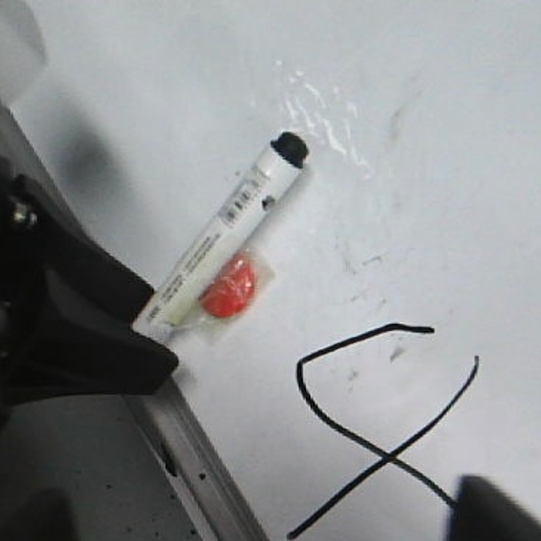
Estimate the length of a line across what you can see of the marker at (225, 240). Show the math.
Actual span ≈ 1.6 cm
Edge pixels: (207, 226), (239, 250)
Apparent span = sqrt((239 - 207)^2 + (250 - 226)^2) = 40 px
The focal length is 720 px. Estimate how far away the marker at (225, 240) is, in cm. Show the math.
Distance = focal length * actual span / apparent span = 720 * 1.6 / 40 = 28.8 cm
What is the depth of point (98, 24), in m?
0.360
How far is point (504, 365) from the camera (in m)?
0.248
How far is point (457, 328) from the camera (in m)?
0.257
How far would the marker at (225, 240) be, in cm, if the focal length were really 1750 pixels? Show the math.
Distance = focal length * actual span / apparent span = 1750 * 1.6 / 40 = 70.0 cm
